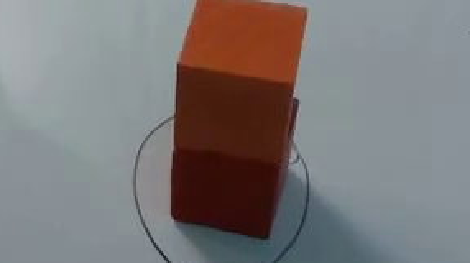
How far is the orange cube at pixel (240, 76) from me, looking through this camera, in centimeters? Roughly 40.8 centimeters.
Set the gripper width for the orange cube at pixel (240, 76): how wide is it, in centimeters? Roughly 4.8 centimeters.
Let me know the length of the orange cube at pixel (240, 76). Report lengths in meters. Roughly 0.068 meters.
